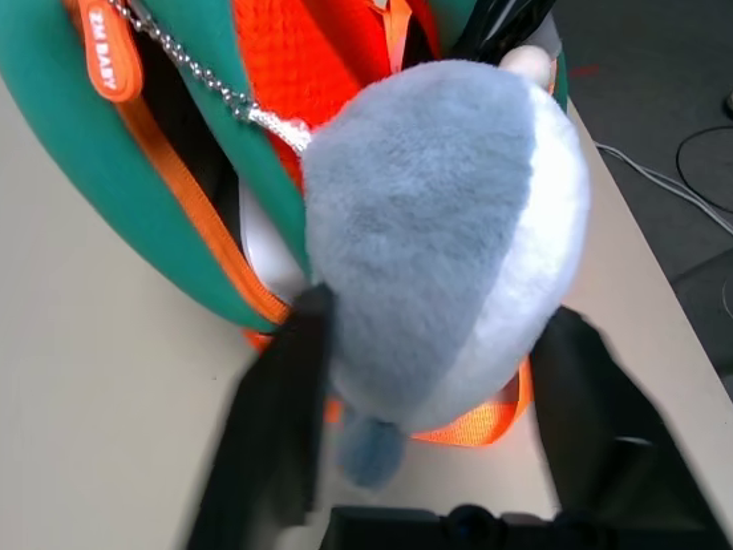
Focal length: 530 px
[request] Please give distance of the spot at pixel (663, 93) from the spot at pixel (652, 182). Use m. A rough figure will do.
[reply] 0.23 m
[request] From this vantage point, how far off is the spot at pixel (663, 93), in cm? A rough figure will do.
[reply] 116 cm
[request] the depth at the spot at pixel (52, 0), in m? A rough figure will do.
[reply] 0.12 m
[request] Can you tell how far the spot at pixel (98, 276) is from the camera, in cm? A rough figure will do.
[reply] 41 cm
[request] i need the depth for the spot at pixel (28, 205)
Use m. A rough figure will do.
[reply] 0.46 m
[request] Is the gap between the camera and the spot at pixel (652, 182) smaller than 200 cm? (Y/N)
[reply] Y
